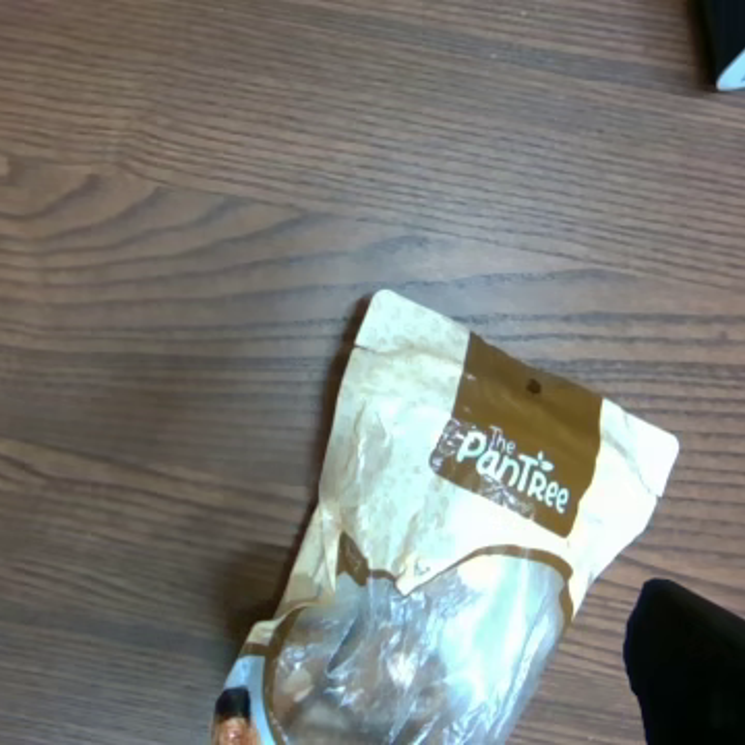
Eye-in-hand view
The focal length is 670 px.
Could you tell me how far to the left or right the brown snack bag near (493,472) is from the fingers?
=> right 7.8 centimetres
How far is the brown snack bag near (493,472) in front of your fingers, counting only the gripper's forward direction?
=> around 14.6 centimetres
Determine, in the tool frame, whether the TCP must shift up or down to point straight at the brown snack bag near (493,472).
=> down
